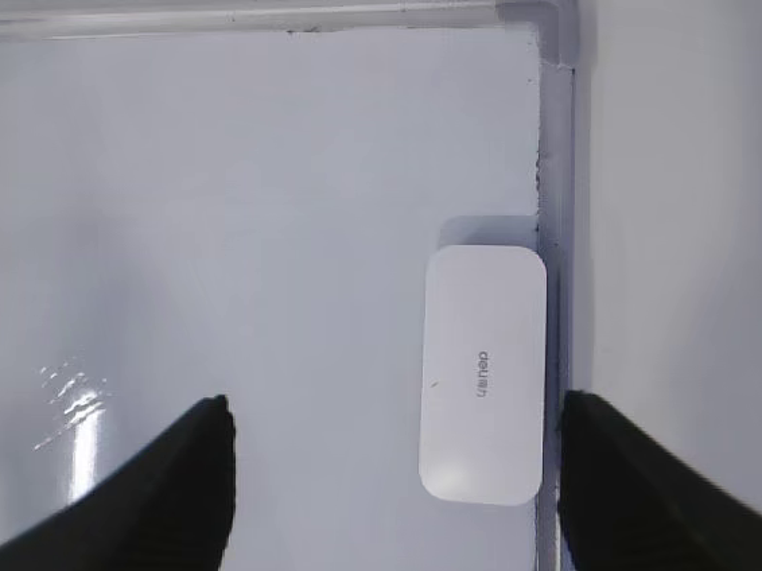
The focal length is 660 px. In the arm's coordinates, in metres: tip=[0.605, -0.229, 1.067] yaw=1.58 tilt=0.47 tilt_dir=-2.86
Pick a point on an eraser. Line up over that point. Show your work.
Eraser: at (485, 376)
Where the gripper would land: (442, 357)
Gap right in the picture ≈ 0.021 m
Gap up in the picture ≈ -0.010 m
Picture right, in the arm's axes = (cos(yaw), sin(yaw)) = (cos(1.58), sin(1.58)) = (-0.009, 1.000)
Picture up, in the arm's axes = (-sin(yaw), cos(yaw)) = (-1.000, -0.009)
Move = gap right × picture right + gap up × picture up = 0.021 × (-0.009, 1.000) + (-0.010) × (-1.000, -0.009) = (0.010, 0.021) m
New position = tip + move = (0.605, -0.229) + (0.010, 0.021) = (0.615, -0.208) m
Distance to move = √(0.010² + 0.021²) = 0.023 m
Lined up already (within 0.02 m)? 0.023 ≥ 0.02, so no
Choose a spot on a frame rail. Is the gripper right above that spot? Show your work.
Frame rail: at (555, 202)
Where the gripper would land: (442, 357)
Gap right in the picture ≈ 0.061 m
Gap up in the picture ≈ 0.081 m
Picture right, in the arm's axes = (cos(yaw), sin(yaw)) = (cos(1.58), sin(1.58)) = (-0.009, 1.000)
Picture up, in the arm's axes = (-sin(yaw), cos(yaw)) = (-1.000, -0.009)
Move = gap right × picture right + gap up × picture up = 0.061 × (-0.009, 1.000) + 0.081 × (-1.000, -0.009) = (-0.082, 0.060) m
New position = tip + move = (0.605, -0.229) + (-0.082, 0.060) = (0.523, -0.169) m
Distance to move = √((-0.082)² + 0.060²) = 0.102 m
Lined up (within 0.02 m)? 0.102 ≥ 0.02, so no
